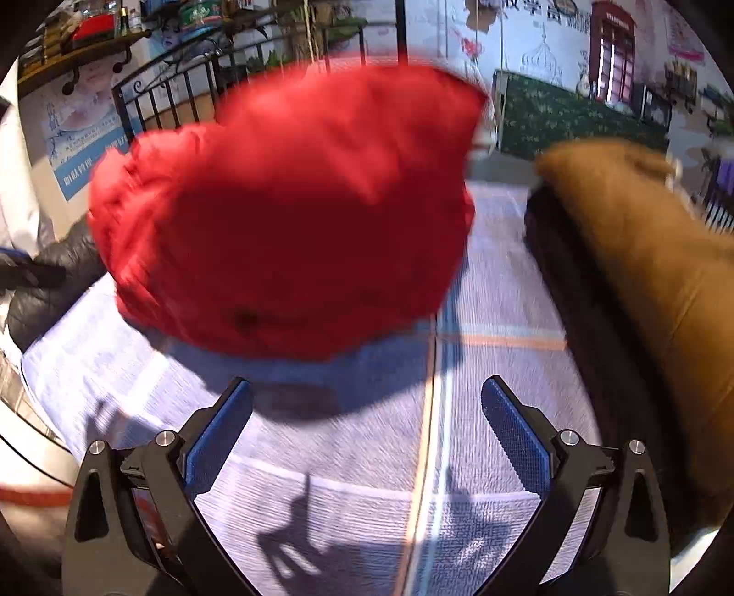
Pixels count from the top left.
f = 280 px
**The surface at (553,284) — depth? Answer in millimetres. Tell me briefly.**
The depth of the surface at (553,284) is 278 mm.

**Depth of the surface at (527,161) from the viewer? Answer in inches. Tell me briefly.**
The camera sees the surface at (527,161) at a depth of 66.3 in.

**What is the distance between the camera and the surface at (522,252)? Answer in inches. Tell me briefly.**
Looking through the camera, the surface at (522,252) is about 13.3 in away.

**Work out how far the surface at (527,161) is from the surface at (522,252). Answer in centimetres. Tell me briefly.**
The Euclidean distance from the surface at (527,161) to the surface at (522,252) measures 194.1 cm.

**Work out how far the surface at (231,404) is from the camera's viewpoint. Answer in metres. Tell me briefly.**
The surface at (231,404) appears at a camera distance of 0.087 m.

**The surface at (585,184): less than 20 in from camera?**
yes

